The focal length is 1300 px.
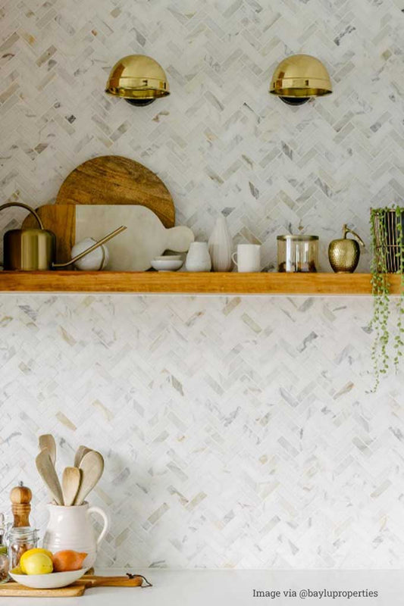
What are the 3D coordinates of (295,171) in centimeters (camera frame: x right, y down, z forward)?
(29, -41, 401)

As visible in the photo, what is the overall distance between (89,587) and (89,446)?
51cm

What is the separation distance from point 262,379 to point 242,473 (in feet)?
0.97

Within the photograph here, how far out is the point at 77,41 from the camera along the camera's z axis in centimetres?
400

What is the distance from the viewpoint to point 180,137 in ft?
13.1

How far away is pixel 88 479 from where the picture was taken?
376 centimetres

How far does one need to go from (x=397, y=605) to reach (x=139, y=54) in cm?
181

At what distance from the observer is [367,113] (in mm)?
4006

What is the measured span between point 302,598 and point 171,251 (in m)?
1.11

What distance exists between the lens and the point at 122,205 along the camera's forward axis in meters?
3.93

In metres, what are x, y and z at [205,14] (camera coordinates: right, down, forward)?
(0.01, -0.89, 4.00)

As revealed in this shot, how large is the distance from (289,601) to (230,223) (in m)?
1.19

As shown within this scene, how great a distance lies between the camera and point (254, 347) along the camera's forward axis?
13.1 feet

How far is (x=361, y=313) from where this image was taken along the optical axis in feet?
13.1

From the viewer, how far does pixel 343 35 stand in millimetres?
4000

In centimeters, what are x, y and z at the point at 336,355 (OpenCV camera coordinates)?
(42, 16, 399)

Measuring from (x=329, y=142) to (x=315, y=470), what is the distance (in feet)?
3.32

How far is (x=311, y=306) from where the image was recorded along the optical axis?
13.1ft
